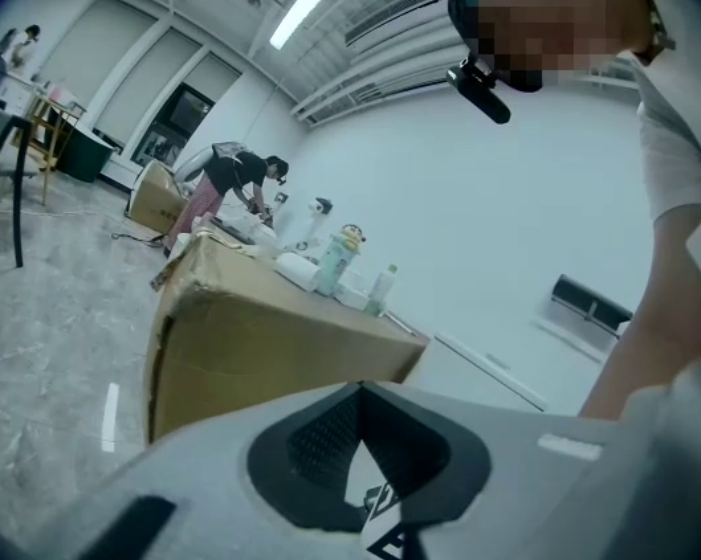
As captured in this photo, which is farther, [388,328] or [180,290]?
[388,328]

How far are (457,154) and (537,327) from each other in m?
1.052

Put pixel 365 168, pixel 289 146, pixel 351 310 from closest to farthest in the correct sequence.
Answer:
pixel 351 310 < pixel 365 168 < pixel 289 146

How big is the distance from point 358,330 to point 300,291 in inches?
5.66

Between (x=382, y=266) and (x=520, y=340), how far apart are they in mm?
746

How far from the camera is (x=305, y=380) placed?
0.332 meters

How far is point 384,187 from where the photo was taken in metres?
1.332

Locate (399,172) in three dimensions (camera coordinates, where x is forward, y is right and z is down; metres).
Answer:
(1.288, 0.339, -0.755)

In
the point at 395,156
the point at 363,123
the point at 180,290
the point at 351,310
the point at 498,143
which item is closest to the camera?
the point at 180,290

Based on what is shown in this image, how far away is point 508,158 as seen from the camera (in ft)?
2.612

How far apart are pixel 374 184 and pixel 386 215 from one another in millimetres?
361

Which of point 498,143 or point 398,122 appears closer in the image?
point 498,143

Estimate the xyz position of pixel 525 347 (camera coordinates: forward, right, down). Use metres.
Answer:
(0.547, 0.619, 0.236)

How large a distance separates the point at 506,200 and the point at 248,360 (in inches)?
43.84

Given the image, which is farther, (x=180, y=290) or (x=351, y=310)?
(x=351, y=310)

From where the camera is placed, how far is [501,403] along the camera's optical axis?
1.212 feet

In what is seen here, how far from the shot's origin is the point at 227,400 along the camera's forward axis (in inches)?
9.70

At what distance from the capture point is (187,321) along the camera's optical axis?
0.178 m

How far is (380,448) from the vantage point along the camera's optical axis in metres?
0.082

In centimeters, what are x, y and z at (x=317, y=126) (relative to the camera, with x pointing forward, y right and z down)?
(309.9, -60.5, -278.2)

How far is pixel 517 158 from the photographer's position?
760 mm

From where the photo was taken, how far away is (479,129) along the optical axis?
3.173 ft

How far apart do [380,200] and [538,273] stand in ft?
3.347
